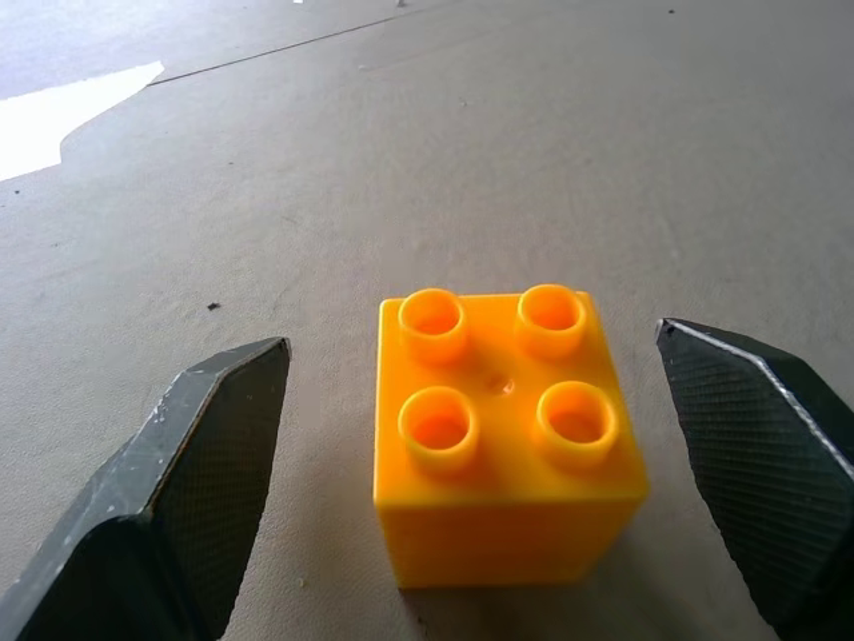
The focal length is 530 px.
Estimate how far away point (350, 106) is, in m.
0.20
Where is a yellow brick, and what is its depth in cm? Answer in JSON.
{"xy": [503, 433], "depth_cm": 7.2}
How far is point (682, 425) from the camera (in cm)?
9.0
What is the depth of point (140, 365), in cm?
12.1
